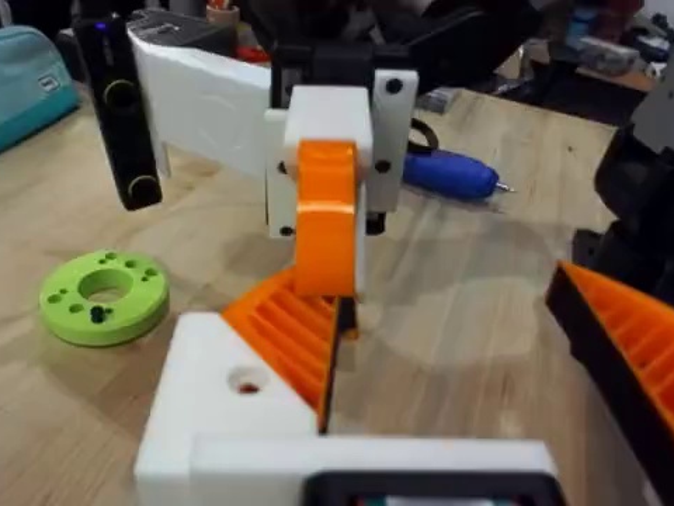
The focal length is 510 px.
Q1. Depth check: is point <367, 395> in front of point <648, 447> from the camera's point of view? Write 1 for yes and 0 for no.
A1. 0

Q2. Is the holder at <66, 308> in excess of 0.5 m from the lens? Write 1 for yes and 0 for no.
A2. 0

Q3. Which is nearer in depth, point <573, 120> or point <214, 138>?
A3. point <214, 138>

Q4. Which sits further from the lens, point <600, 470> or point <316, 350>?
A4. point <600, 470>

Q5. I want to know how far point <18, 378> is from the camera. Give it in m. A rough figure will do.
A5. 0.32 m

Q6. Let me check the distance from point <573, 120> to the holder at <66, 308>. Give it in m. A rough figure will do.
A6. 0.81 m

